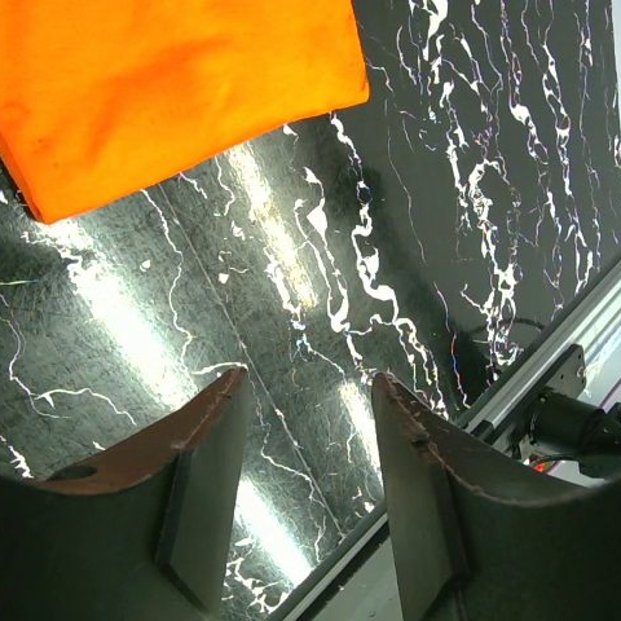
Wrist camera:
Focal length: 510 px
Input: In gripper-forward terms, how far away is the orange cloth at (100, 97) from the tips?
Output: 141 mm or so.
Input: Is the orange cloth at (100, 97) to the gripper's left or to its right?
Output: It's left for the orange cloth at (100, 97).
